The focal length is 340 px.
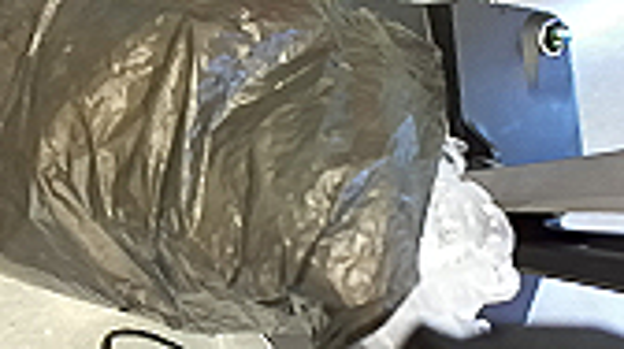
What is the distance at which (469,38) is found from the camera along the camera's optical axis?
1.641ft

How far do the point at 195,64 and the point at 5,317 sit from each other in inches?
29.27

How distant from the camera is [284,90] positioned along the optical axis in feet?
0.47

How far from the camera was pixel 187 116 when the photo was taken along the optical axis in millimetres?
133

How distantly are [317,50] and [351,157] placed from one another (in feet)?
0.17

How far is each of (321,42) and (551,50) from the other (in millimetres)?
551

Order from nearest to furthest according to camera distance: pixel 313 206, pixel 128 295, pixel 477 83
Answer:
1. pixel 313 206
2. pixel 128 295
3. pixel 477 83

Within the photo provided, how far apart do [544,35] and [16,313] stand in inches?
39.71

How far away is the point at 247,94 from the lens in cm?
13.9

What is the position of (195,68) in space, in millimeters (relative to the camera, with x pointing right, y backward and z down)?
(-46, -133, -42)

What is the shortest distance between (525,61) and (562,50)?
7.6 centimetres

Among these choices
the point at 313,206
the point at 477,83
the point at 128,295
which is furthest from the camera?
the point at 477,83

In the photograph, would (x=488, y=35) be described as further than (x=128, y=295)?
Yes

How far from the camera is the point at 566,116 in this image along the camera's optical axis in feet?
1.78

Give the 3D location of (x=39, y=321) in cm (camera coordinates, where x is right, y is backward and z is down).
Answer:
(-49.7, -61.2, 26.7)

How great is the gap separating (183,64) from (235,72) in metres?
0.02

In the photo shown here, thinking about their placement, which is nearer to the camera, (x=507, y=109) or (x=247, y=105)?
(x=247, y=105)

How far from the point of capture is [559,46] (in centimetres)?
52.9

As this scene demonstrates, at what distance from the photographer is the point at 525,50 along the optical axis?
528mm

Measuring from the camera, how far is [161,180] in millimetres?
134

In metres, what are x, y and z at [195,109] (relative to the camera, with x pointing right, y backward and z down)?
(-0.046, -0.133, -0.026)

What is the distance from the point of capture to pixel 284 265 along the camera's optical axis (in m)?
0.13

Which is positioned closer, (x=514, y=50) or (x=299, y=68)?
(x=299, y=68)
